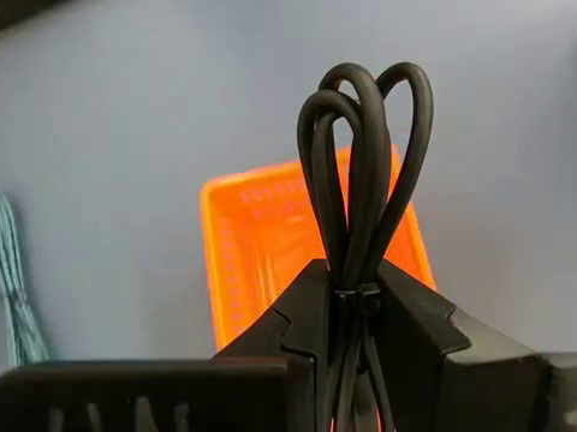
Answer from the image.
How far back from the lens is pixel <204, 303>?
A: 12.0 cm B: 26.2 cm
B: 26.2 cm
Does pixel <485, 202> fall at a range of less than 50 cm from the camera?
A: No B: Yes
B: Yes
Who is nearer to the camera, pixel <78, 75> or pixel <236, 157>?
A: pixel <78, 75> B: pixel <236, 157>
B: pixel <236, 157>
